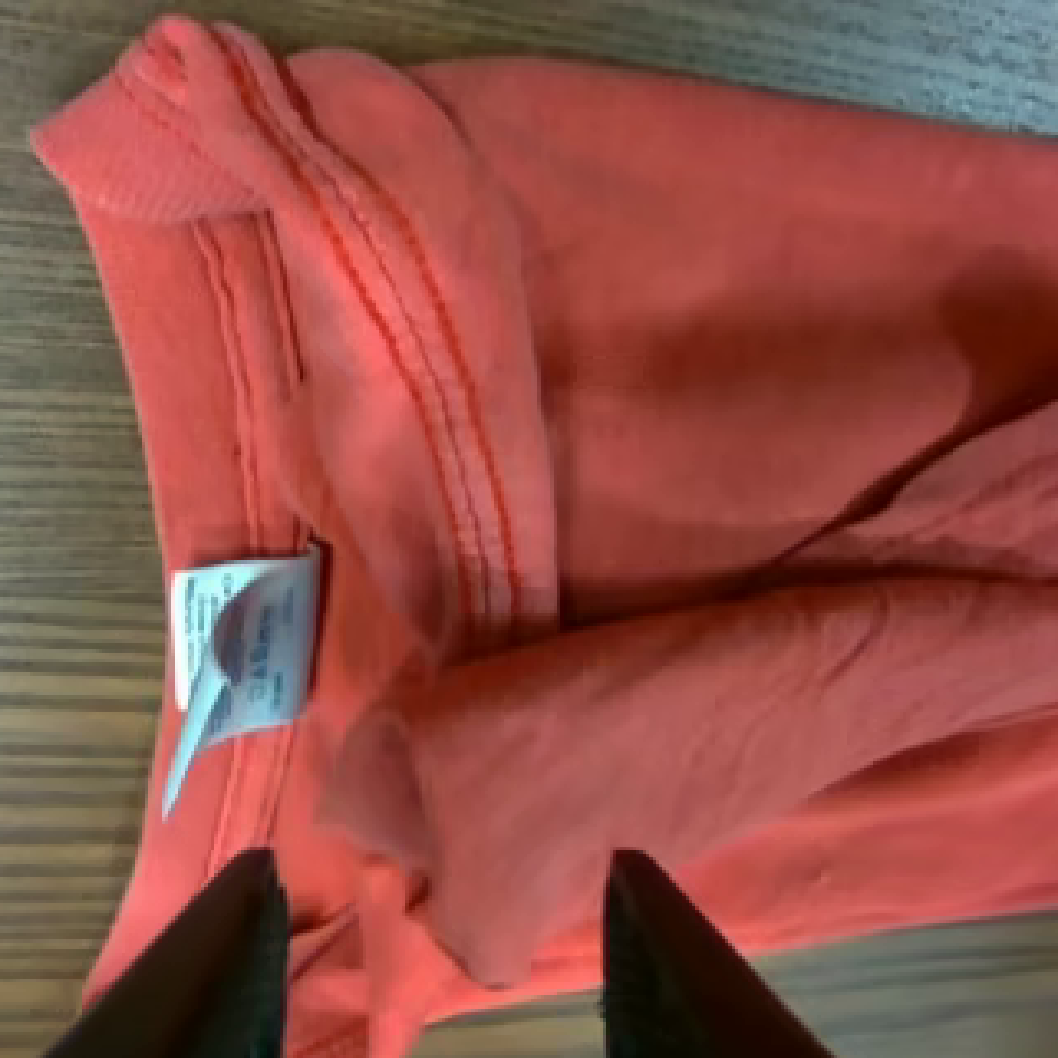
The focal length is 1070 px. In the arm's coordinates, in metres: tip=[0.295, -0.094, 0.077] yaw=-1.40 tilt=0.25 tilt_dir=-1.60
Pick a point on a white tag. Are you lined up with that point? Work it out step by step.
White tag: pixel (242, 608)
Spot straight below the gripper: (316, 486)
Error right in the picture ≈ -0.014 m
Error up in the picture ≈ -0.020 m
Picture right, in the arm's axes = (cos(yaw), sin(yaw)) = (cos(-1.40), sin(-1.40)) = (0.170, -0.985)
Picture up, in the arm's axes = (-sin(yaw), cos(yaw)) = (0.985, 0.170)
Move = error right × picture right + error up × picture up = -0.014 × (0.170, -0.985) + (-0.020) × (0.985, 0.170) = (-0.022, 0.010) m
Goal = tip + move = (0.295, -0.094) + (-0.022, 0.010) = (0.273, -0.084) m
Length of the move = √((-0.022)² + 0.010²) = 0.024 m
Lined up (within 0.02 m)? 0.024 ≥ 0.02, so no
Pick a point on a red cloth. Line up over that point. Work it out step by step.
Red cloth: pixel (888, 466)
Spot straight below the gripper: (316, 486)
Error right in the picture ≈ 0.103 m
Error up in the picture ≈ -0.008 m
Picture right, in the arm's axes = (cos(yaw), sin(yaw)) = (cos(-1.40), sin(-1.40)) = (0.170, -0.985)
Picture up, in the arm's axes = (-sin(yaw), cos(yaw)) = (0.985, 0.170)
Move = error right × picture right + error up × picture up = 0.103 × (0.170, -0.985) + (-0.008) × (0.985, 0.170) = (0.010, -0.103) m
Goal = tip + move = (0.295, -0.094) + (0.010, -0.103) = (0.305, -0.197) m
Length of the move = √(0.010² + (-0.103)²) = 0.103 m
Lined up already (within 0.02 m)? 0.103 ≥ 0.02, so no
